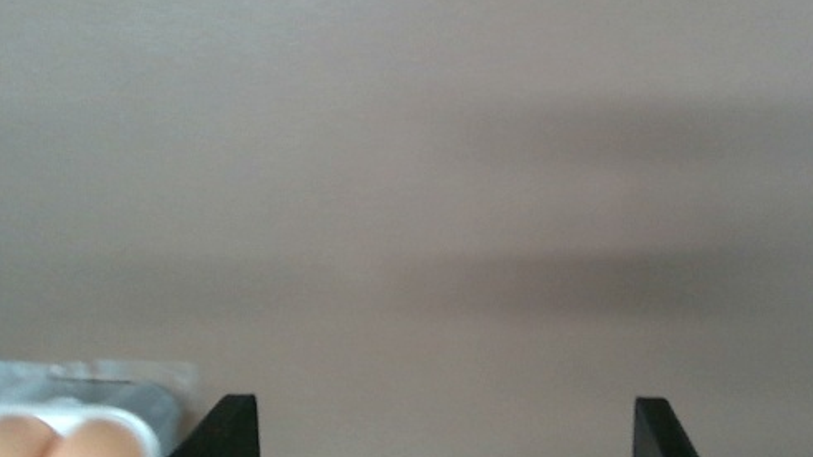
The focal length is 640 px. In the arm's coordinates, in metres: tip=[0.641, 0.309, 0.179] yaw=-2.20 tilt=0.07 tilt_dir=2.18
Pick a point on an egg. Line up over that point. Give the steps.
Egg: at (2, 456)
Spot straight below the gripper: (479, 225)
Error right in the image ≈ -0.239 m
Error up in the image ≈ -0.105 m
Image right, in the arm's axes = (cos(yaw), sin(yaw)) = (cos(-2.20), sin(-2.20)) = (-0.589, -0.808)
Image up, in the arm's axes = (-sin(yaw), cos(yaw)) = (0.808, -0.589)
Move = error right * image right + error up * image up = -0.239 * (-0.589, -0.808) + (-0.105) * (0.808, -0.589) = (0.056, 0.255) m
Goal = tip + move = (0.641, 0.309) + (0.056, 0.255) = (0.697, 0.564) m
Length of the move = sqrt(0.056^2 + 0.255^2) = 0.261 m
Lined up already (within 0.02 m)? 0.261 >= 0.02, so no
